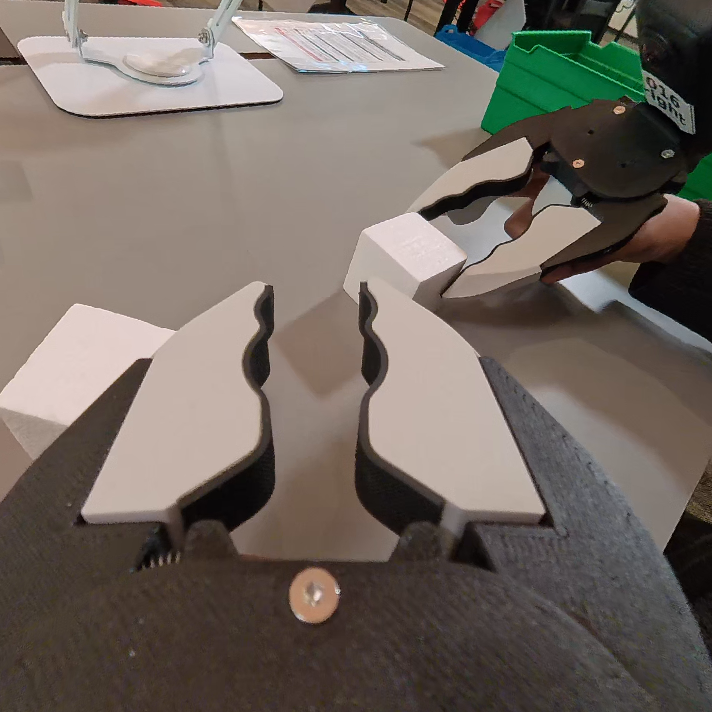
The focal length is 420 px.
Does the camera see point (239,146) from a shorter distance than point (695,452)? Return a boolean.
False
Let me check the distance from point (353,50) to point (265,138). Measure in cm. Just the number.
34.4
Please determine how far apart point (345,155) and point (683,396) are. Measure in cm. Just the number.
32.8
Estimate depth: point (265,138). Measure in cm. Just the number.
36.6
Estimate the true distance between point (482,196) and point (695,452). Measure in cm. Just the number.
20.2
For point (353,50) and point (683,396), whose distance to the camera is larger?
point (353,50)
